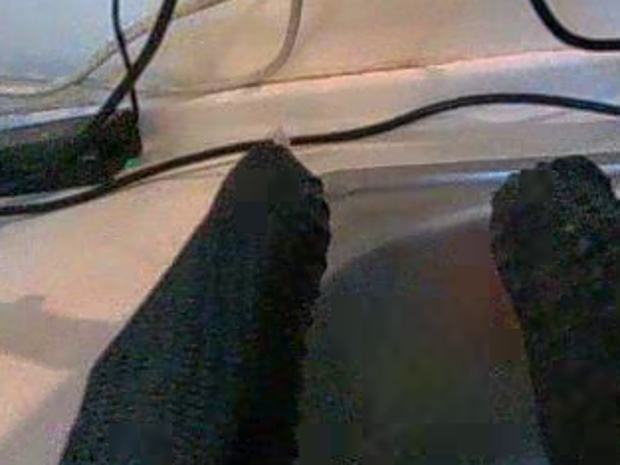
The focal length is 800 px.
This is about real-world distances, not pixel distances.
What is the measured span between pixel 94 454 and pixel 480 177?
326 mm

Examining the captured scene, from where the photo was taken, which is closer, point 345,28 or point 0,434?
point 0,434

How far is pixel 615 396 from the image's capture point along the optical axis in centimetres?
6.9

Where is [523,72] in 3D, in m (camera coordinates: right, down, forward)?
(0.118, -0.088, 0.421)

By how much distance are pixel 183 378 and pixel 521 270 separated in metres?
0.045

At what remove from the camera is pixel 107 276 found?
37.7 cm

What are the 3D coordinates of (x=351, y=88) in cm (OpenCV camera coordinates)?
(2.5, -8.6, 46.2)

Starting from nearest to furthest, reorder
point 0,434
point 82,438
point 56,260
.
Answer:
1. point 82,438
2. point 0,434
3. point 56,260

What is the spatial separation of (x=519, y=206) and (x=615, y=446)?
3.5 centimetres

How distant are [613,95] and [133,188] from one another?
27.9cm

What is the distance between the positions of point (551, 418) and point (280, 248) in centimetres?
3.2

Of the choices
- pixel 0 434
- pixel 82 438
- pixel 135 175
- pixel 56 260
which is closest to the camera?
pixel 82 438

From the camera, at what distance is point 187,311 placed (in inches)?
2.82

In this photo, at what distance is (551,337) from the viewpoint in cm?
8.2

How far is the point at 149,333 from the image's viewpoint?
0.231ft

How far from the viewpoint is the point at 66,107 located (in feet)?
1.744

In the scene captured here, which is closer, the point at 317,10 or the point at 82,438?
the point at 82,438

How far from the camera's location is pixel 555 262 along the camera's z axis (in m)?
0.085

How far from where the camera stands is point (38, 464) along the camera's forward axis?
25.7 cm

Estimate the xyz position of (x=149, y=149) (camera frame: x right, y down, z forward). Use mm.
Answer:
(-104, -55, 516)

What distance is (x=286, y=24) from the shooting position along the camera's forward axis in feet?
1.518

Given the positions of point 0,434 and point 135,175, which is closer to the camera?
point 0,434

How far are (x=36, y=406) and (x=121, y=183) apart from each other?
0.217m
